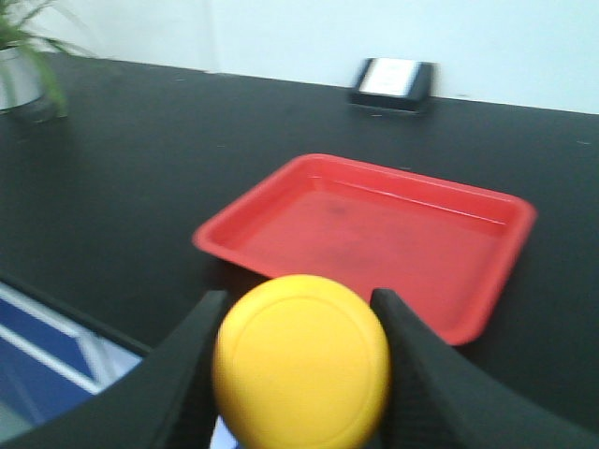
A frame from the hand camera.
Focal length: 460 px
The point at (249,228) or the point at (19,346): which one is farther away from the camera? the point at (19,346)
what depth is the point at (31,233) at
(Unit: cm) around 64.2cm
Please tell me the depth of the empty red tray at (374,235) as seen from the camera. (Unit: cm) around 56.8cm
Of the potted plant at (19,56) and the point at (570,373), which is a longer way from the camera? the potted plant at (19,56)
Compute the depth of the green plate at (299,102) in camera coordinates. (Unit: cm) I don't see the green plate anywhere in the frame.
